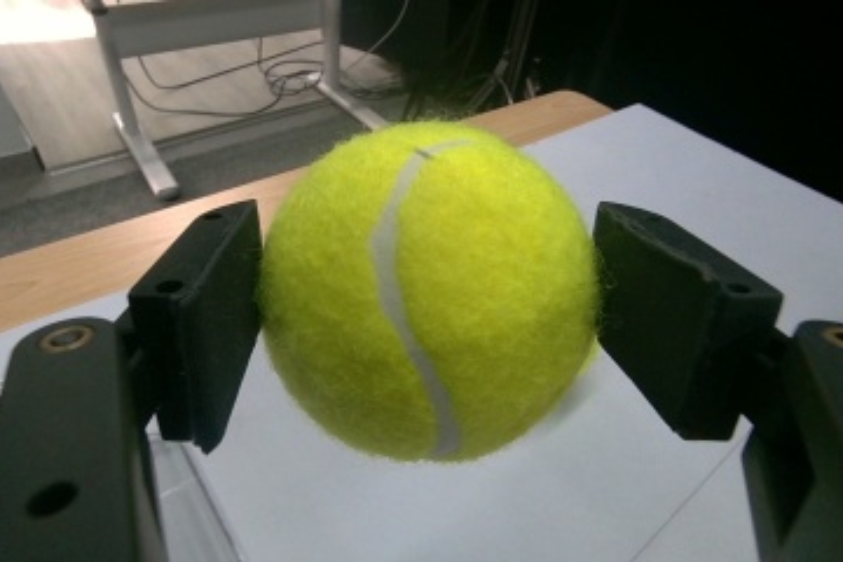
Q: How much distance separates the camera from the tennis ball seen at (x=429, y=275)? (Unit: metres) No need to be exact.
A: 0.08 m.
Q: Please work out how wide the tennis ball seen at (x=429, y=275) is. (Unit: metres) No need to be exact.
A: 0.07 m.
